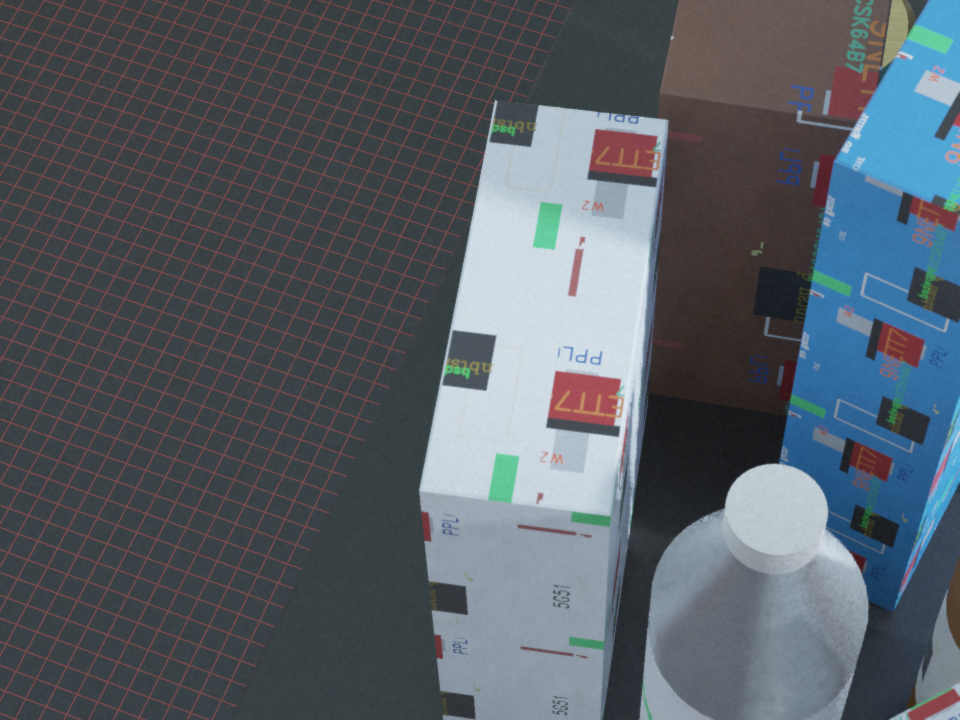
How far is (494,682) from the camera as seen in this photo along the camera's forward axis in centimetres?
83.6

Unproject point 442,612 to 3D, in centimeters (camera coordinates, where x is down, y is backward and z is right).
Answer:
(8.6, -79.0, -1.3)

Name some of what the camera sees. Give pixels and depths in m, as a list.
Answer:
- box (543,413): 0.725 m

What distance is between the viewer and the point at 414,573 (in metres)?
0.917

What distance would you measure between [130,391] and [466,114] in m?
0.386

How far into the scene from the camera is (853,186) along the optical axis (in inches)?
27.35

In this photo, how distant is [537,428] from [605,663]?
0.142m

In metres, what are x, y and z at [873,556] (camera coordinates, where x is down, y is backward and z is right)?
(0.074, -0.874, 0.148)

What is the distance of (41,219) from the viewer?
198.2cm

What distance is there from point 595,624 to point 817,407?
11.1 cm

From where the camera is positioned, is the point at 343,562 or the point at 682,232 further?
the point at 343,562

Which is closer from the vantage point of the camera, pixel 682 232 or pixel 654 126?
pixel 654 126

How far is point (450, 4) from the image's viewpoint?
208.9 centimetres

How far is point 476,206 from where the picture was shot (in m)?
0.766

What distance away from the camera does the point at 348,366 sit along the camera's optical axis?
74.83 inches

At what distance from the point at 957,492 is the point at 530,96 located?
0.857 ft

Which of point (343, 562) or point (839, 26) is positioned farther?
point (343, 562)

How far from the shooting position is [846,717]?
0.882 metres
